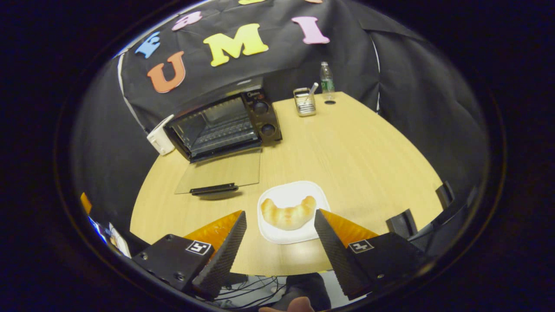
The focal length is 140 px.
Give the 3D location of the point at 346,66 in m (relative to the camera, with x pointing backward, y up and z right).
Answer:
(-0.627, 0.691, 0.443)

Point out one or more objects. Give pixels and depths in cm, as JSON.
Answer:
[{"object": "croissant", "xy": [288, 214], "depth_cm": 23.1}, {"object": "plate", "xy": [299, 191], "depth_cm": 28.7}, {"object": "open oven", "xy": [225, 123], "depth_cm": 51.6}]

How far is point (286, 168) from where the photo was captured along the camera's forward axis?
34.8cm

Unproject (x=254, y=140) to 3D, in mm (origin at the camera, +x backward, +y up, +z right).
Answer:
(-408, 64, -72)

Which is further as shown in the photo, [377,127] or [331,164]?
[377,127]

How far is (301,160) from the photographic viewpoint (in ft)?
1.17

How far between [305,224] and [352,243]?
17.7 centimetres

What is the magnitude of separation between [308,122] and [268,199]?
1.144 feet

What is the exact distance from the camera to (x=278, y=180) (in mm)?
323

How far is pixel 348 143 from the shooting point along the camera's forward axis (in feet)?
1.19

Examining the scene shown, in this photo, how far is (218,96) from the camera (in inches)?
13.00

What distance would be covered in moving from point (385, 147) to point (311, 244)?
0.34m

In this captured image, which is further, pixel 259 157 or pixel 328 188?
pixel 259 157

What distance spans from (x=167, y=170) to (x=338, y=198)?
0.67 metres

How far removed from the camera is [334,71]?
663 mm

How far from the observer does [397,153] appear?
28.4cm

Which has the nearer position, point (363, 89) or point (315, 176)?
point (315, 176)

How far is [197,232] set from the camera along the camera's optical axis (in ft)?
0.28
